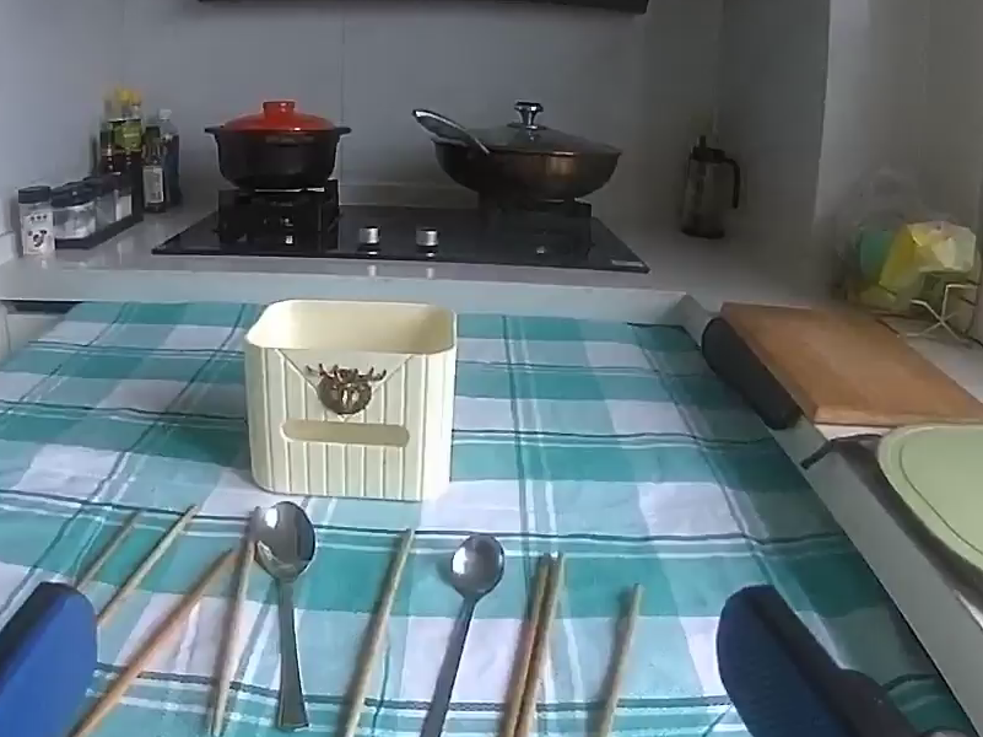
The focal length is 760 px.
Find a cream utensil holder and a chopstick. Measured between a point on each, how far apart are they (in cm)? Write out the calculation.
Cream utensil holder: at (351, 386), depth ≈ 56.2 cm
Chopstick: at (378, 625), depth ≈ 44.9 cm
Gap in the image plane ≈ 14.7 cm
Depth gap = 56.2 − 44.9 = 11.3 cm
Straight-line distance = √(gap in the image plane² + depth gap²) = √(14.7² + 11.3²) = 18.5 cm
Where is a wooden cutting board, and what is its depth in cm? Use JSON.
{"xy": [842, 364], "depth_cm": 68.1}
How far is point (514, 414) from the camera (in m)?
0.747
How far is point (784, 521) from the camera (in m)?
0.562
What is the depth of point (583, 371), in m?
0.859
